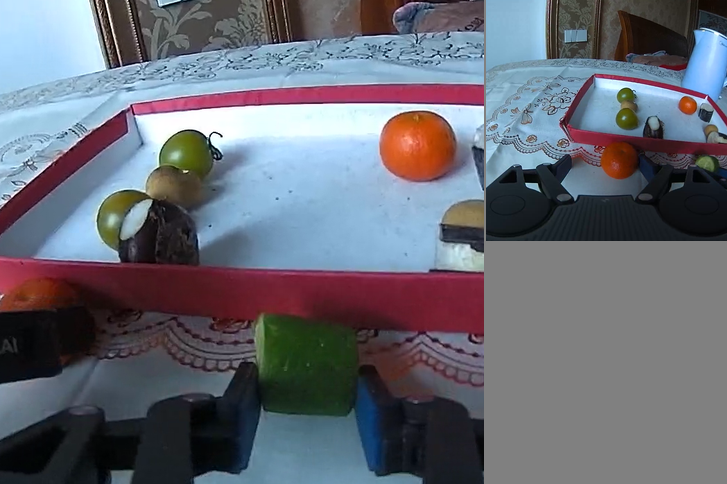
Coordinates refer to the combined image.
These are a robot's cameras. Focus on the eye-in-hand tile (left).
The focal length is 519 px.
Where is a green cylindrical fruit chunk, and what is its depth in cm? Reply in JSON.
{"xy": [306, 373], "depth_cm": 13.5}
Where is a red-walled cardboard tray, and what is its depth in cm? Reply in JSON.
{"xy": [295, 293], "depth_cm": 19.1}
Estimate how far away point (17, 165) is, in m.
0.430
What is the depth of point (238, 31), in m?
1.055
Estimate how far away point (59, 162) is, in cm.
31.9
